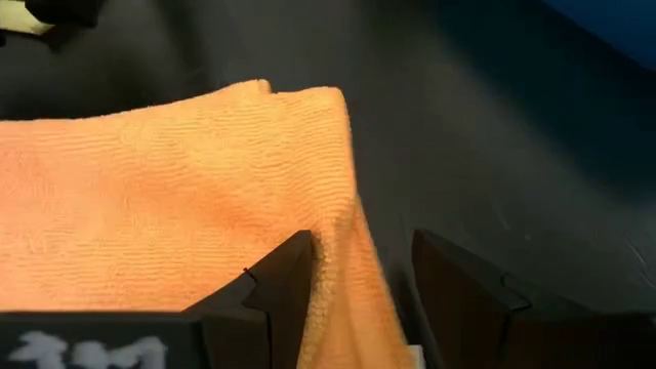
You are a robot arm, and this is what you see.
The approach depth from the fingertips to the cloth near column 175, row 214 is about 0.022 metres.
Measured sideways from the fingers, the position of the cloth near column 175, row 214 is 0.071 metres to the left.
